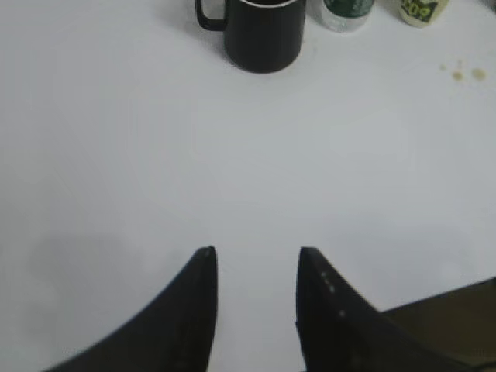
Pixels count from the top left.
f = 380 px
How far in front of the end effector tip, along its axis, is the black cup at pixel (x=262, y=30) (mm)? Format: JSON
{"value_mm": 305}

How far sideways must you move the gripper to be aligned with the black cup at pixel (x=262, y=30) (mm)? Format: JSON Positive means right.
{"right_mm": 9}

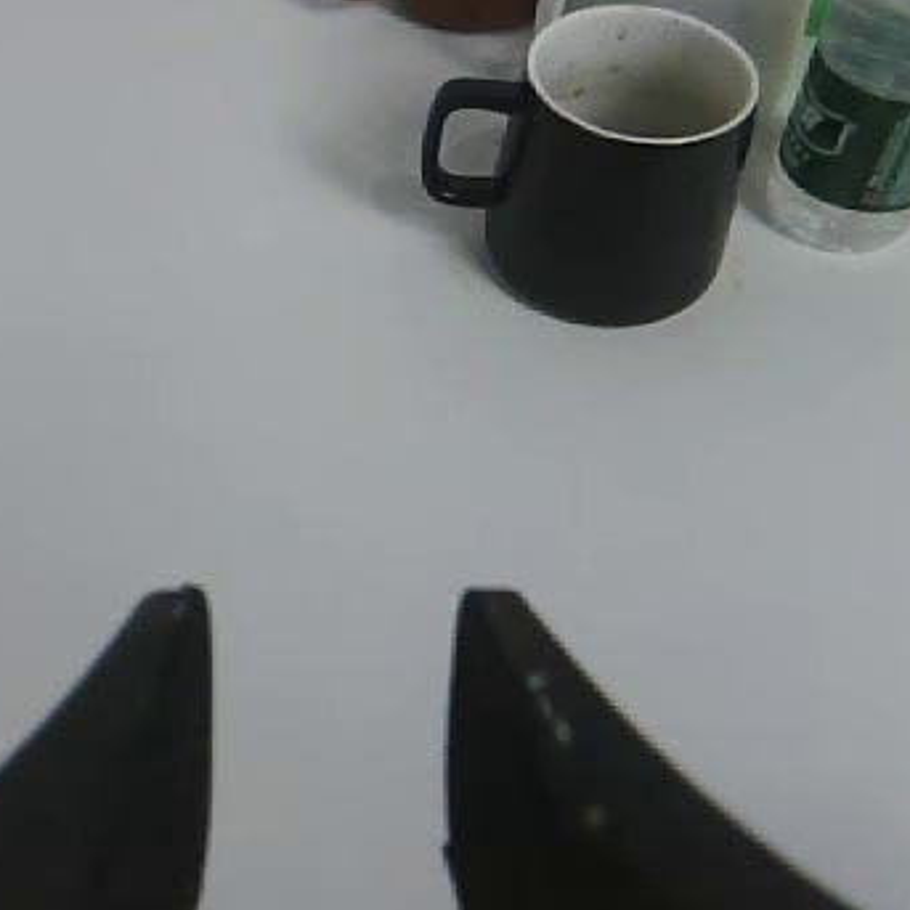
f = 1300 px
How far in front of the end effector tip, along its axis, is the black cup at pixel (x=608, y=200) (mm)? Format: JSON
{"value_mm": 334}

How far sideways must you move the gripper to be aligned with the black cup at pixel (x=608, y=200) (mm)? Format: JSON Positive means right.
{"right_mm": 100}

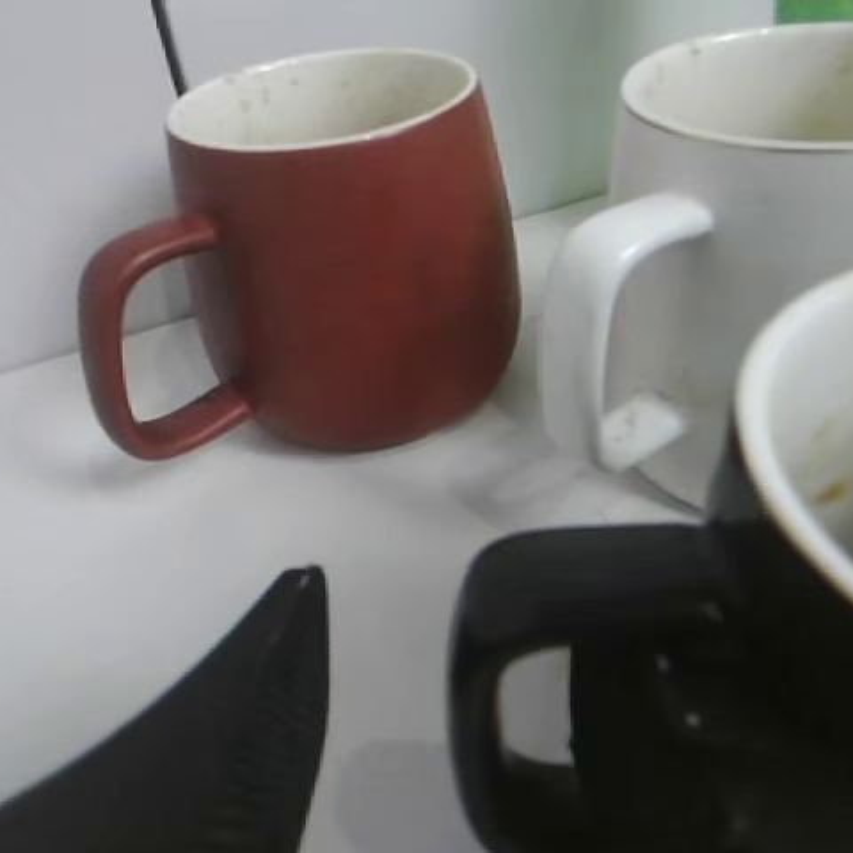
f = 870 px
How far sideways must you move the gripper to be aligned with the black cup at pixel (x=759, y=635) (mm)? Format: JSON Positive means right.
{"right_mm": 29}

